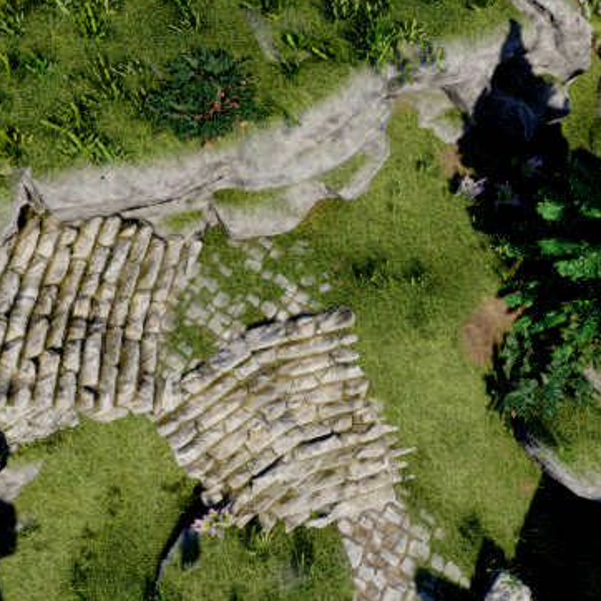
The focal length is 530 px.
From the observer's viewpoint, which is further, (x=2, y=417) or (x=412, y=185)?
(x=412, y=185)

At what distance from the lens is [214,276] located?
11.6 m

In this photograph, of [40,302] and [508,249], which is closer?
[40,302]

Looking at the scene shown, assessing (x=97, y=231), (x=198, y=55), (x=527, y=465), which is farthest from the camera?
(x=527, y=465)

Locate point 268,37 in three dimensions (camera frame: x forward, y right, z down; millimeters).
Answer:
(10248, -662, -5403)

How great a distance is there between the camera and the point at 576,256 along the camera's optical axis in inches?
370

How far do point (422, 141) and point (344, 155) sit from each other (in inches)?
90.5

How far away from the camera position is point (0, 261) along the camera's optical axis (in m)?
10.2

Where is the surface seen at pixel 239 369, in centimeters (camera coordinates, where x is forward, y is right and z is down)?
(1087, -115, 126)

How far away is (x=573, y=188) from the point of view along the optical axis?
8.70 m

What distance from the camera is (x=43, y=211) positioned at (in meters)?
10.6

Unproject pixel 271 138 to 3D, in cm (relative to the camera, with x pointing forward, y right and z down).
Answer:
(997, -55, -317)

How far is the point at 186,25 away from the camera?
422 inches

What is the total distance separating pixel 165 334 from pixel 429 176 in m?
6.63

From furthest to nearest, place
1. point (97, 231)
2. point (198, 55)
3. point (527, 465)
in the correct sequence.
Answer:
1. point (527, 465)
2. point (97, 231)
3. point (198, 55)

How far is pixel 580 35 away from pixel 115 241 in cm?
1095

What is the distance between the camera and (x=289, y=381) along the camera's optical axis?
36.3ft

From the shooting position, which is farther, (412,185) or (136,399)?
(412,185)

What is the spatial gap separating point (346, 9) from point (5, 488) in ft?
36.5

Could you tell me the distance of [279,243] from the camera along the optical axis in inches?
464

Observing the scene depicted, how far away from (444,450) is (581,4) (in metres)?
11.8

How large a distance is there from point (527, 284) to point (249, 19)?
822 centimetres

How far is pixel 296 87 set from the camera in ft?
32.3
